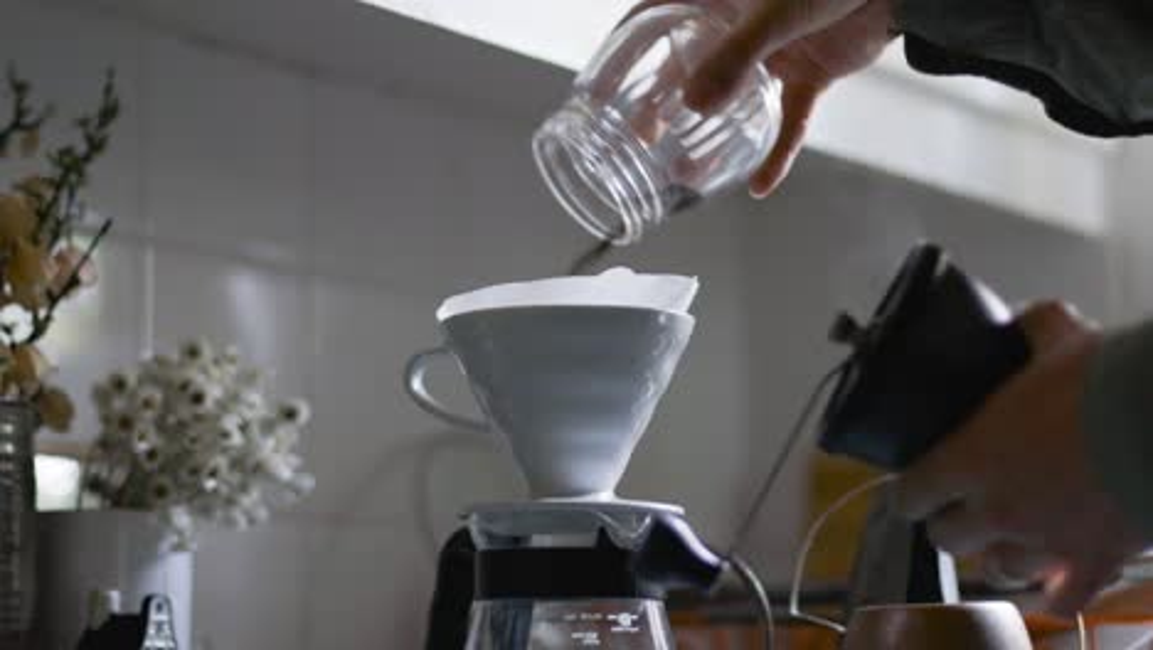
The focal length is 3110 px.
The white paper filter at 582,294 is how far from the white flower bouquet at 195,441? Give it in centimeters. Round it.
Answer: 25
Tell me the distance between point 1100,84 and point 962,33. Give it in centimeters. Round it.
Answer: 8
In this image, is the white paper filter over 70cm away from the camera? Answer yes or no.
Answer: Yes
